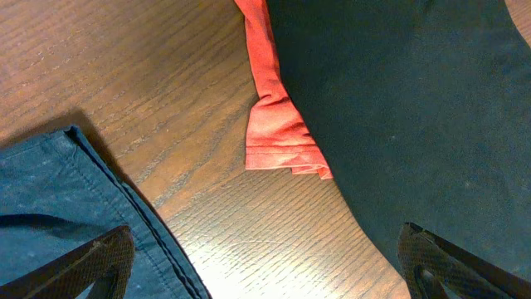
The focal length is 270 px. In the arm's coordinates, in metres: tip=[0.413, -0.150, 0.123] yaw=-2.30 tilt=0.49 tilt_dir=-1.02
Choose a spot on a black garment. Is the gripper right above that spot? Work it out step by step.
Black garment: pixel (406, 71)
Spot straight below the gripper: (240, 197)
Gap right in the image: about 0.146 m
Gap up in the image: about 0.111 m
Image right, in the arm's axes = (cos(yaw), sin(yaw)) = (cos(-2.30), sin(-2.30)) = (-0.666, -0.746)
Image up, in the arm's axes = (-sin(yaw), cos(yaw)) = (0.746, -0.666)
Move = gap right * image right + gap up * image up = 0.146 * (-0.666, -0.746) + 0.111 * (0.746, -0.666) = (-0.014, -0.183) m
Goal = tip + move = (0.413, -0.150) + (-0.014, -0.183) = (0.399, -0.333) m
Length of the move = sqrt((-0.014)^2 + (-0.183)^2) = 0.184 m
Lined up (within 0.02 m)? 0.184 >= 0.02, so no
